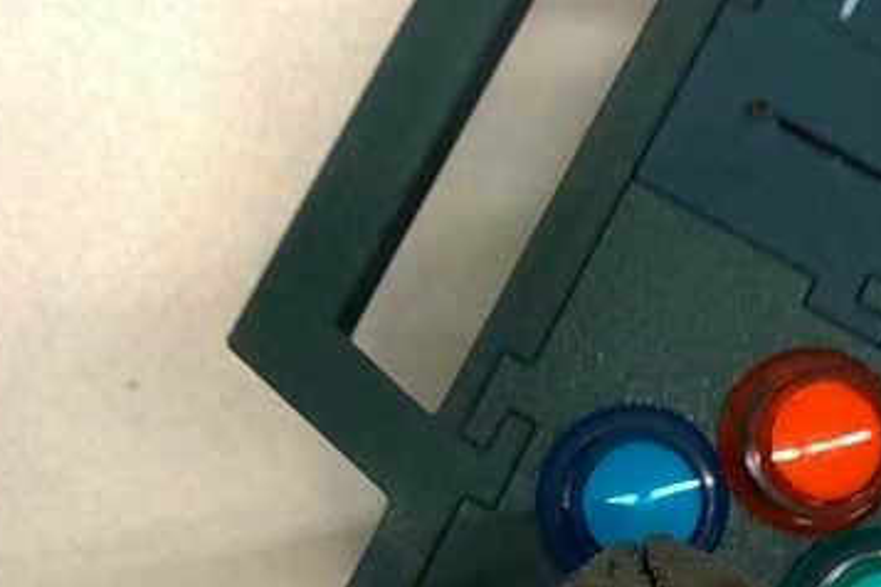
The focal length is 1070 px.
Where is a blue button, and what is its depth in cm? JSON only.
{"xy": [640, 494], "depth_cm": 17.6}
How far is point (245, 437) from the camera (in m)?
0.261
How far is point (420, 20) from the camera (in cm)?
18.2
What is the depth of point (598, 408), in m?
0.184
